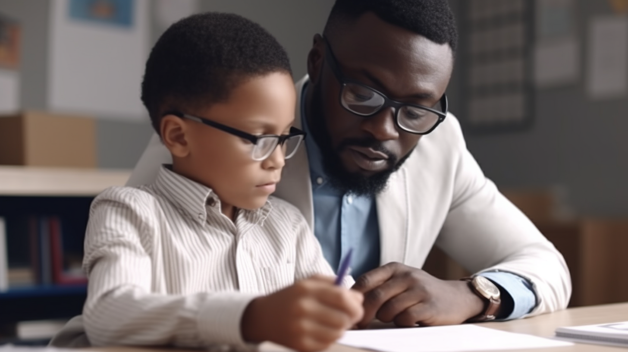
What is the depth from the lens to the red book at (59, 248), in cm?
251.2
